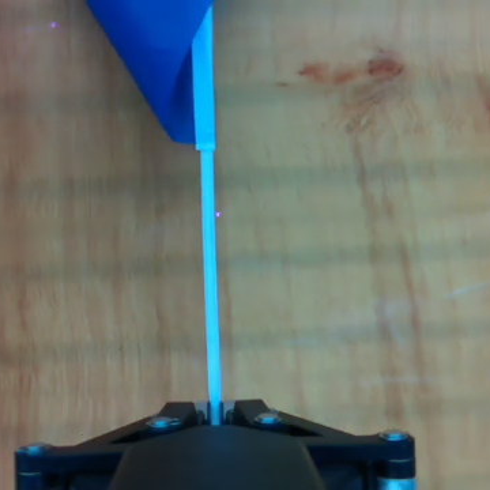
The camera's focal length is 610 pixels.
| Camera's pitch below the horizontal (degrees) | 82 deg |
